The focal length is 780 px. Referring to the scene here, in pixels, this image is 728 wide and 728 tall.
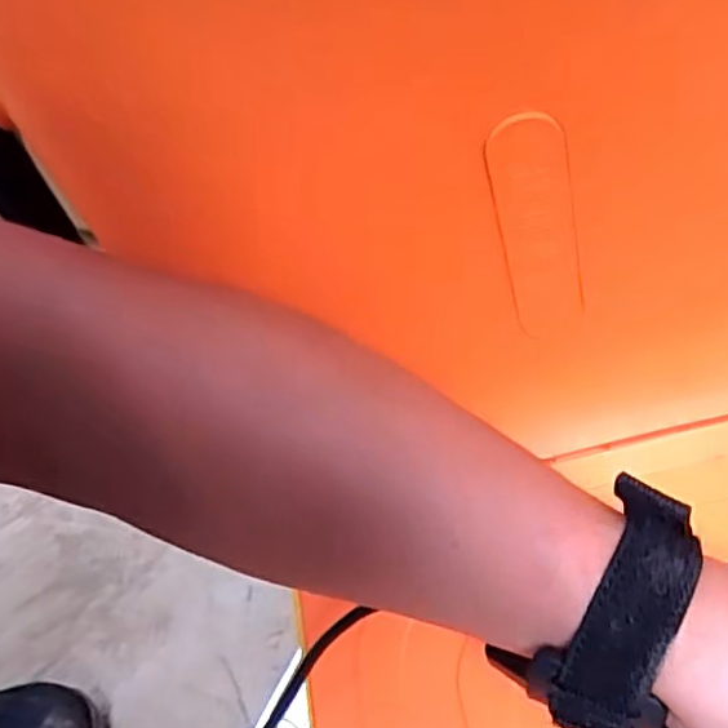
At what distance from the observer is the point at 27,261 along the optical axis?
0.23 m

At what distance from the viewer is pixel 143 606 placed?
607 mm

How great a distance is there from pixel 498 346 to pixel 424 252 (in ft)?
0.18

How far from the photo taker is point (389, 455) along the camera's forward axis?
20.0 centimetres

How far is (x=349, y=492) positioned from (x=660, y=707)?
94 mm

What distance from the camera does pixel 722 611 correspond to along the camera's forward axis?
0.564ft

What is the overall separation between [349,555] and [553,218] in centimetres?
13.2

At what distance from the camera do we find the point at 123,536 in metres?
0.64

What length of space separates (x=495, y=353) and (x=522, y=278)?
3.9cm

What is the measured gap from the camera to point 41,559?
64.9cm

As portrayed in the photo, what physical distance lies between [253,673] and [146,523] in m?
0.36

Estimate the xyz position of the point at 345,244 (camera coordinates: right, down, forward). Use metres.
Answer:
(-0.003, -0.042, 0.285)

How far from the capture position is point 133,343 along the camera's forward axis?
220 millimetres

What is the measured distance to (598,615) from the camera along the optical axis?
0.17 metres

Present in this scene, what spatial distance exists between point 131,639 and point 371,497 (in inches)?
17.89

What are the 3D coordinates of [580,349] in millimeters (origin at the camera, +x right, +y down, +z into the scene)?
(91, -6, 310)

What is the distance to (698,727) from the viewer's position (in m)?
0.17

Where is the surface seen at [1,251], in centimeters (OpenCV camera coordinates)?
(-9.3, -2.9, 23.4)
